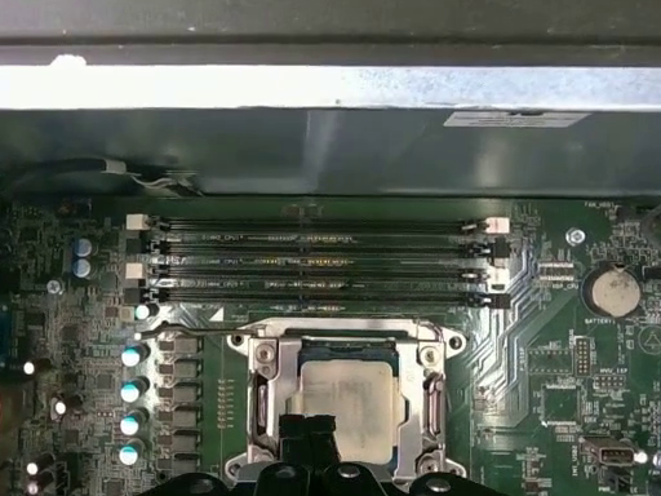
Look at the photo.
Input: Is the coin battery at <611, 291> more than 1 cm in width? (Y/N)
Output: Y
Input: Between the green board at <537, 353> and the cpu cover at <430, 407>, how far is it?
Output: 5 cm
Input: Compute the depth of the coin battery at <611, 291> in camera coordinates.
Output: 21 cm
